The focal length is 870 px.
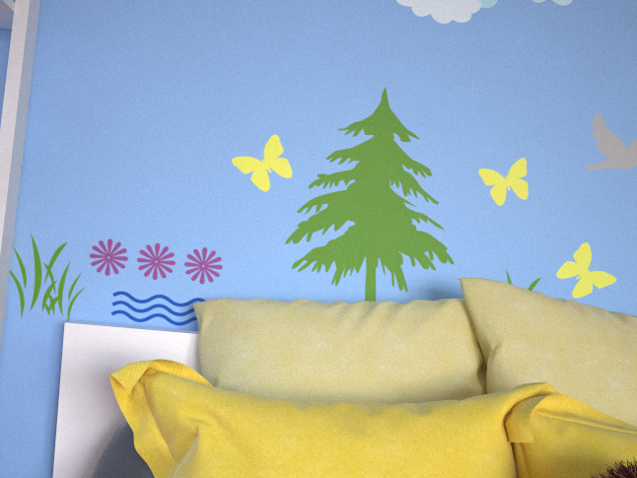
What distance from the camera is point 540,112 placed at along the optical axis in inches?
72.5

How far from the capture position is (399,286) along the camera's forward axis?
1814mm

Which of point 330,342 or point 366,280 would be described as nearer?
point 330,342

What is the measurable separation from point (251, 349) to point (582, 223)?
2.52ft

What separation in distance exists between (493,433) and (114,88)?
103 centimetres

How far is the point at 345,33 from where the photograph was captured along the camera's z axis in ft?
5.93

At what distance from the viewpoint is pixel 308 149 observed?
180 cm

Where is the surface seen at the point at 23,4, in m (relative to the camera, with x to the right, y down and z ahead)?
(-0.54, -0.43, 1.60)

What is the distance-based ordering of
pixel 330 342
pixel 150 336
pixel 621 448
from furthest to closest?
pixel 150 336, pixel 330 342, pixel 621 448

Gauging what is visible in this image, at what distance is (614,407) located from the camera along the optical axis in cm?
145

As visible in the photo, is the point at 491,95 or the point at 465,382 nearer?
the point at 465,382

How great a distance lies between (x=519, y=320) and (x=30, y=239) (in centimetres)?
97

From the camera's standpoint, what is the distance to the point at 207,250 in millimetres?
1782

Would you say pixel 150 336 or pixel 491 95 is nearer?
pixel 150 336

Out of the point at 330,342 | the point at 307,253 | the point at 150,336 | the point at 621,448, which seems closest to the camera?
the point at 621,448

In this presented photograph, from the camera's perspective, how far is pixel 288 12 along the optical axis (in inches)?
70.8

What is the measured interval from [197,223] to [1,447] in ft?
2.02

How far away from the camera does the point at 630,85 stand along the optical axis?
1.86m

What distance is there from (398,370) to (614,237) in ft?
2.14

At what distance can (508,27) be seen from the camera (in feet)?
6.03

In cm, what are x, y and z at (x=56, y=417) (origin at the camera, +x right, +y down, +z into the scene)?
(-54, 37, 175)

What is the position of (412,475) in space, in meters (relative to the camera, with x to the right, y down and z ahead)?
(0.13, 0.31, 1.15)

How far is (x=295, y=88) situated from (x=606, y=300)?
783mm
